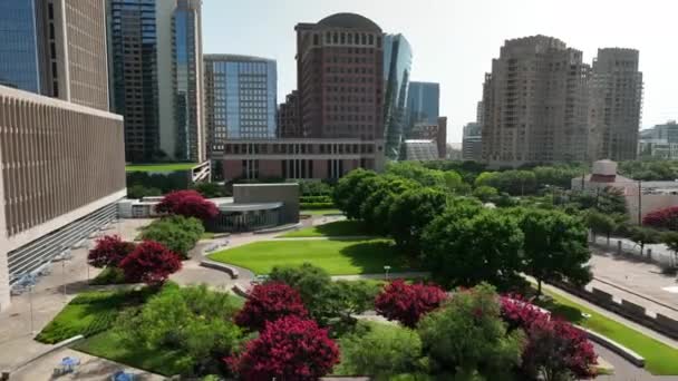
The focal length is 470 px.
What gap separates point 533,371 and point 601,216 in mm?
42023

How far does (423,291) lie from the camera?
1025 inches

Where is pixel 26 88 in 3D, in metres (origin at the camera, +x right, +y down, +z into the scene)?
(-43.21, -14.10, 64.88)

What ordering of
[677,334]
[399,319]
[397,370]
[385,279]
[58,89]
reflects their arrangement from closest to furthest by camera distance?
[397,370], [399,319], [677,334], [385,279], [58,89]

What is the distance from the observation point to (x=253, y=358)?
19984 millimetres

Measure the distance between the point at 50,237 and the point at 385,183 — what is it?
38.5 meters

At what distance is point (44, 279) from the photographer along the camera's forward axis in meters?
41.7

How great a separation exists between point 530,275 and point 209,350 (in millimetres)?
27919

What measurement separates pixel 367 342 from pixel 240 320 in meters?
7.62

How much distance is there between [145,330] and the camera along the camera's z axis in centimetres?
2416

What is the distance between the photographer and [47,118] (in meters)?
44.8

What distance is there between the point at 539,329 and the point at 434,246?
1550 centimetres

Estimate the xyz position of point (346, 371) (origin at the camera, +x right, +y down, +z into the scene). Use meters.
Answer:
(0.35, 8.82, 22.86)

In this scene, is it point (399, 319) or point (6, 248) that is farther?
point (6, 248)

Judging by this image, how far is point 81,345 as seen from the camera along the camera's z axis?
27875mm

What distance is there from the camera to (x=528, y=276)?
1731 inches

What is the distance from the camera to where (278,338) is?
2014 cm

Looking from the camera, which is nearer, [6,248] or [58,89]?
[6,248]

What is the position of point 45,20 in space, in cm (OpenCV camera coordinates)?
(-4087, -2365, 6531)

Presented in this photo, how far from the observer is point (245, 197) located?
72.9m

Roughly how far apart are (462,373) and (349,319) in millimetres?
10639

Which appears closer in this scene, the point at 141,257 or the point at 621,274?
the point at 141,257

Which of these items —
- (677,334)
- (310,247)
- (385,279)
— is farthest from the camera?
(310,247)
